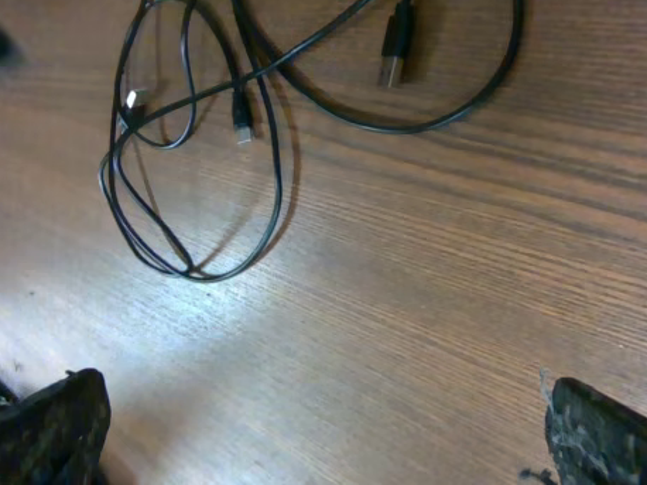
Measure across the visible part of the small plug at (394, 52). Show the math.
Actual size ≈ 3.4 cm
Endpoints: (387, 86), (406, 4)
Size in pixels = √((406 - 387)² + (86 - 4)²) = 84 px
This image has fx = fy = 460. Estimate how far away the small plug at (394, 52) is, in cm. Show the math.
Distance from the camera = focal length · actual size / size in pixels = 460 · 3.4 / 84 = 18.6 cm
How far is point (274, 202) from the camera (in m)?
0.252
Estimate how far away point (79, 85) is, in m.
0.350
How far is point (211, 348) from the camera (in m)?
0.298
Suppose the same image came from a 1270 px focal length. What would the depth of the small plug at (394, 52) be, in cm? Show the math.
Distance from the camera = focal length · actual size / size in pixels = 1270 · 3.4 / 84 = 51.4 cm
